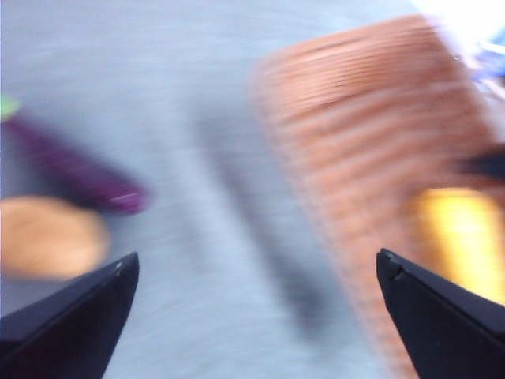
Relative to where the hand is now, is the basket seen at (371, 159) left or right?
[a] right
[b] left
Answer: a
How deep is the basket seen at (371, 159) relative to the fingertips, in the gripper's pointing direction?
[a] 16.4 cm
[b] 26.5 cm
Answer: b
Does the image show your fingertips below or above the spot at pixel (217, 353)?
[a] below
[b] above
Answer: b
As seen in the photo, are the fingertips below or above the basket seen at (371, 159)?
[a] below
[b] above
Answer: a
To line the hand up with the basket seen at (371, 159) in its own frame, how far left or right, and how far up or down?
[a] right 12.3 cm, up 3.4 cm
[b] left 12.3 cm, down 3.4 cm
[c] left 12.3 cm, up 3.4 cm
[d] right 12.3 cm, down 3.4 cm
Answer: d
